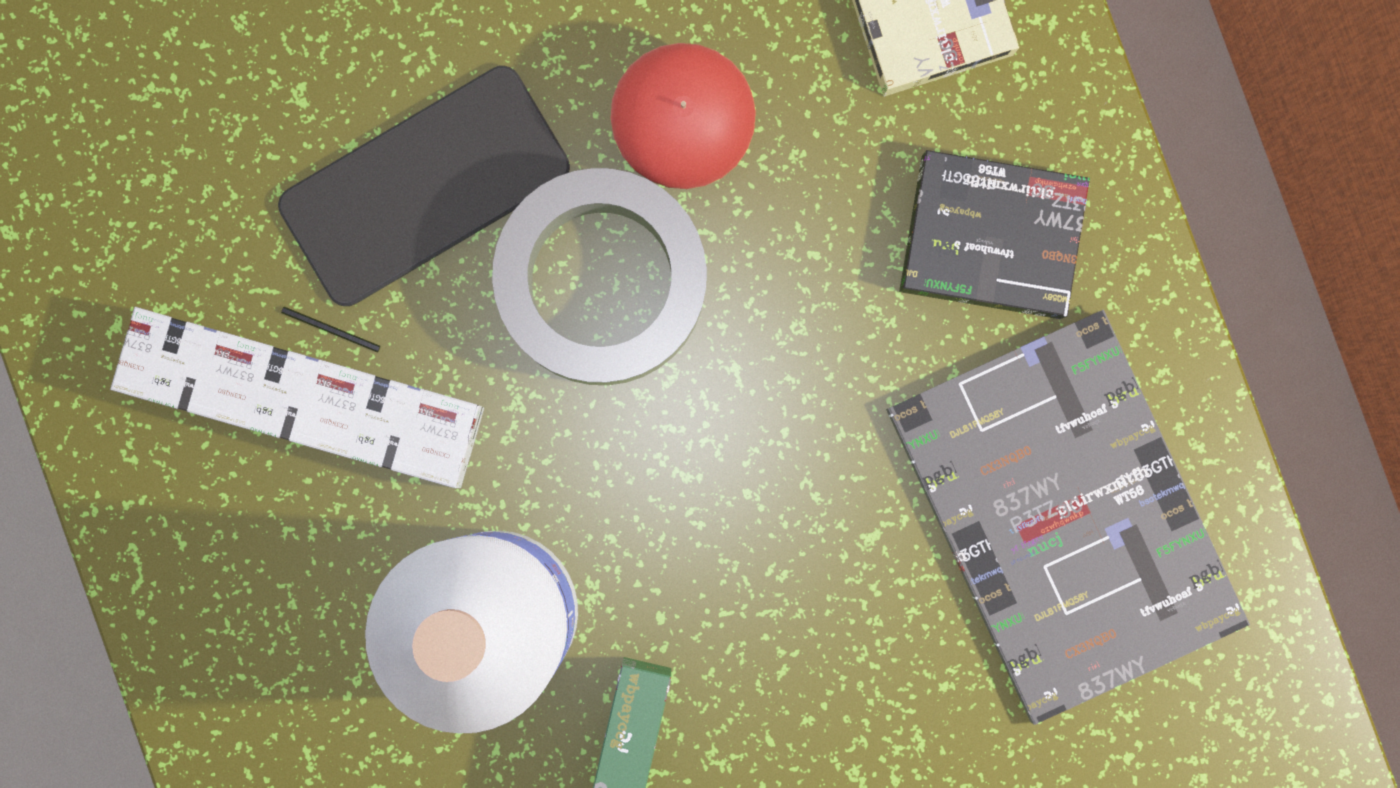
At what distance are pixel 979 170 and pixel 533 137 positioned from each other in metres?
0.24

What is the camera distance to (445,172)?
1.42 metres

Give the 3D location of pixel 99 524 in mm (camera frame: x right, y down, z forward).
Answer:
(-325, 71, 1415)

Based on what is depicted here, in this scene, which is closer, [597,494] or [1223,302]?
[597,494]

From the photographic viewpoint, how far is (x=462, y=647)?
110.5cm

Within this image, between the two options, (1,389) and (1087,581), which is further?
(1,389)

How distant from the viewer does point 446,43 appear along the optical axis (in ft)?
4.68

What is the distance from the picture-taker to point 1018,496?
55.37 inches

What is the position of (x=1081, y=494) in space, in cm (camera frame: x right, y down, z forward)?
(20.5, 5.4, 140.7)

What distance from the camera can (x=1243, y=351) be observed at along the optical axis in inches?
82.95

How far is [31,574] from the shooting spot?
2.09 meters

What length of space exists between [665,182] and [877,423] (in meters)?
0.18

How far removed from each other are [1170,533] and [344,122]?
0.50 m

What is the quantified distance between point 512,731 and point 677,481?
16.2 centimetres

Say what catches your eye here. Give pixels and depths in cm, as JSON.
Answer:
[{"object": "bottle", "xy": [471, 630], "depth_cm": 110.6}, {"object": "book", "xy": [1067, 517], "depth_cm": 140.6}]

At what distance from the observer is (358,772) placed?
141.2 cm

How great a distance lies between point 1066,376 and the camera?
1409 millimetres
